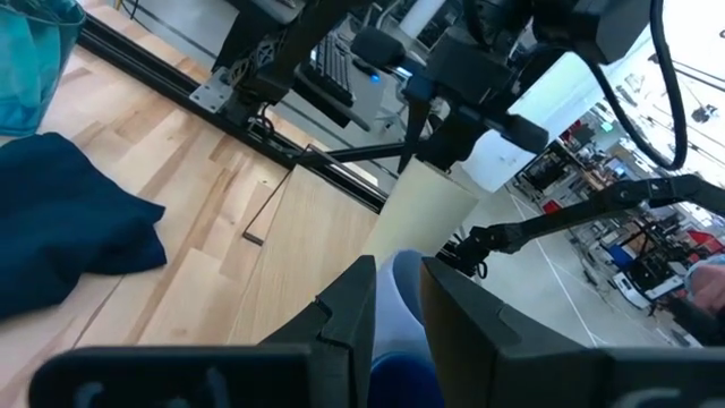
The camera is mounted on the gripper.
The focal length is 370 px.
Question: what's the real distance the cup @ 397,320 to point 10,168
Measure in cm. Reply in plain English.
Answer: Somewhere around 42.4cm.

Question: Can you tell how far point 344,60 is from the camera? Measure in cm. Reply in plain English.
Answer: It's 124.5cm away.

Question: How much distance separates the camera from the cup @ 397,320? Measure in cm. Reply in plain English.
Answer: 26.9cm from the camera.

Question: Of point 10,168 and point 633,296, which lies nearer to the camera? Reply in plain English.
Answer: The closer one is point 10,168.

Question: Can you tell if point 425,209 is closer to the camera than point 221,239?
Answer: Yes.

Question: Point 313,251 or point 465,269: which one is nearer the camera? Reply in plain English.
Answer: Point 313,251 is closer.

